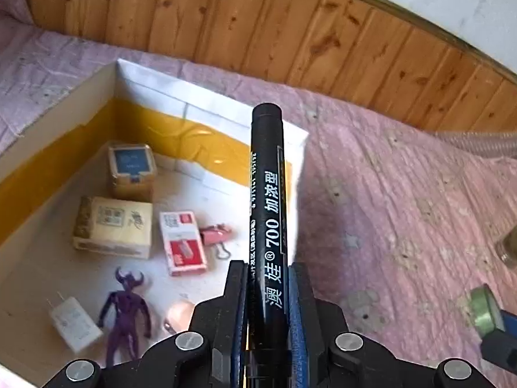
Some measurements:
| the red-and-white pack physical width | 3.7 cm |
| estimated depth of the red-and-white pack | 33.7 cm |
